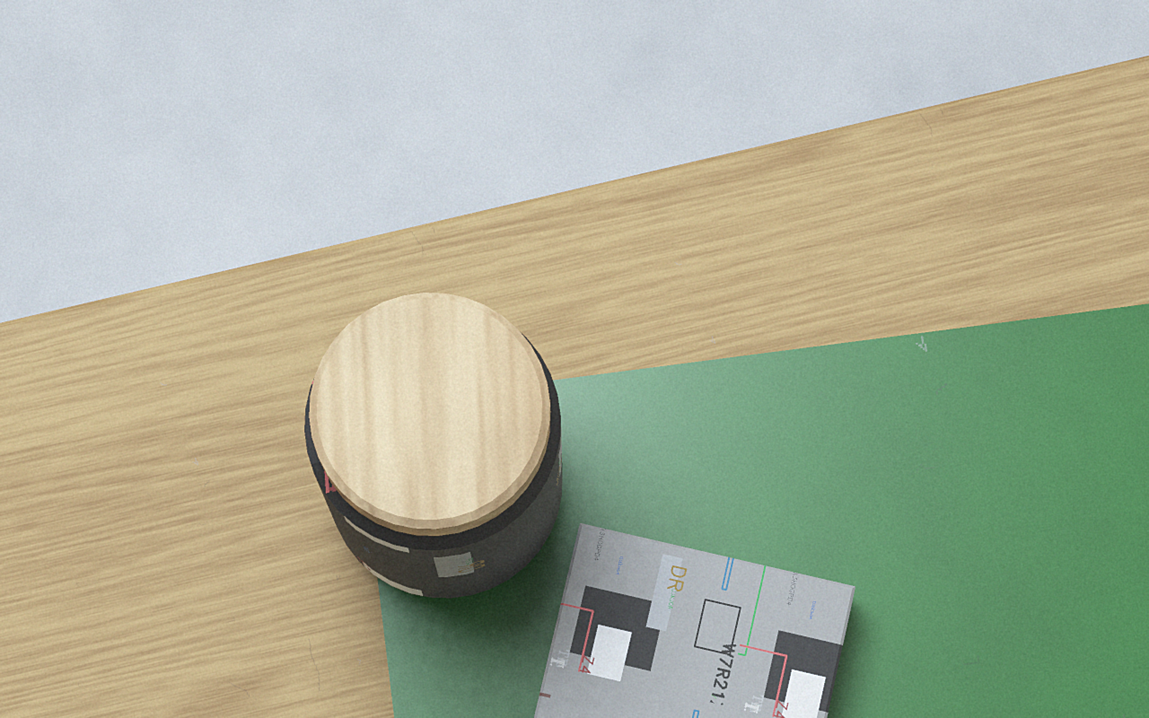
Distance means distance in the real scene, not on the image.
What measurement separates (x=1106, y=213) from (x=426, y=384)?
235mm

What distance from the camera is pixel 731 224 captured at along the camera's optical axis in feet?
3.29

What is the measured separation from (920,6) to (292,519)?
0.76 meters

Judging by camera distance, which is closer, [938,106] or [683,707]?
[683,707]

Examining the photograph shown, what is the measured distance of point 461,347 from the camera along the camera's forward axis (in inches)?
34.54

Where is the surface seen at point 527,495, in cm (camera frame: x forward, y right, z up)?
(88.8, -1.2, -3.5)

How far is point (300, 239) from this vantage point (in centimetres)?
164.3

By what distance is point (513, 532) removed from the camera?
90.4 cm

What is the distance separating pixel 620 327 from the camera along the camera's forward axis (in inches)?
39.25

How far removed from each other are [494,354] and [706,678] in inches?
5.11

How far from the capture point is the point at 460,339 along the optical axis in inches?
34.56

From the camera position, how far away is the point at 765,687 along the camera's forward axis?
0.95 meters

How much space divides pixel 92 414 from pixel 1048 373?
274mm

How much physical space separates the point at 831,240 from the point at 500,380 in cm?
16.2

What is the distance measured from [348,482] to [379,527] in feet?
0.07

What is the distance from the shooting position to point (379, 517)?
2.855 ft

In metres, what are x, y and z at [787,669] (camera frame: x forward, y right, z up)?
(0.953, 0.059, -0.085)

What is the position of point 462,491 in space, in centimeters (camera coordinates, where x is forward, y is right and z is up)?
(87.0, -2.8, -3.3)

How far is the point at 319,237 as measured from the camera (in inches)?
64.71
